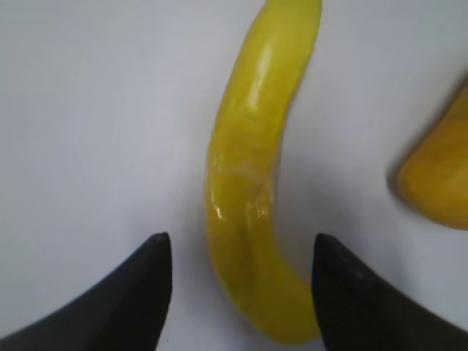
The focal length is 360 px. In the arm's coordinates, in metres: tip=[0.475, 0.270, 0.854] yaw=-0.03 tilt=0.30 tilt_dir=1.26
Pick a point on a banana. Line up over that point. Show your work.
Banana: at (252, 183)
Spot straight below the gripper: (231, 227)
Gap right in the image ≈ 0.009 m
Gap up in the image ≈ 0.019 m
Image right, in the arm's axes = (cos(yaw), sin(yaw)) = (cos(-0.03), sin(-0.03)) = (1.000, -0.030)
Image up, in the arm's axes = (-sin(yaw), cos(yaw)) = (0.030, 1.000)
Move = gap right * image right + gap up * image up = 0.009 * (1.000, -0.030) + 0.019 * (0.030, 1.000) = (0.010, 0.019) m
New position = tip + move = (0.475, 0.270) + (0.010, 0.019) = (0.485, 0.289) m
Distance to move = sqrt(0.010^2 + 0.019^2) = 0.021 m
Lined up to begin with (within 0.02 m)? 0.021 >= 0.02, so no
